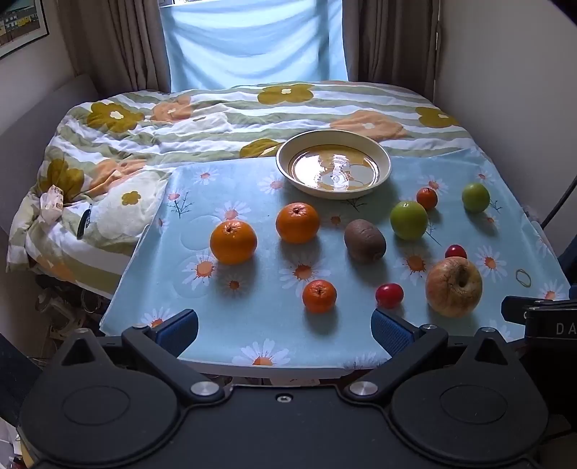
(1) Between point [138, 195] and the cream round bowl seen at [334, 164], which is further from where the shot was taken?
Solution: point [138, 195]
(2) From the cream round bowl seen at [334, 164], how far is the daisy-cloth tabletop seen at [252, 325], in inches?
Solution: 12.5 inches
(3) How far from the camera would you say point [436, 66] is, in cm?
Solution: 109.7 centimeters
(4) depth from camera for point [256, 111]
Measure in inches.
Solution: 40.7 inches
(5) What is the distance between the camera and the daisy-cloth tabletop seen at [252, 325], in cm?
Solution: 30.1 centimeters
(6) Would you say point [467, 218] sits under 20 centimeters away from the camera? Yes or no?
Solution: no
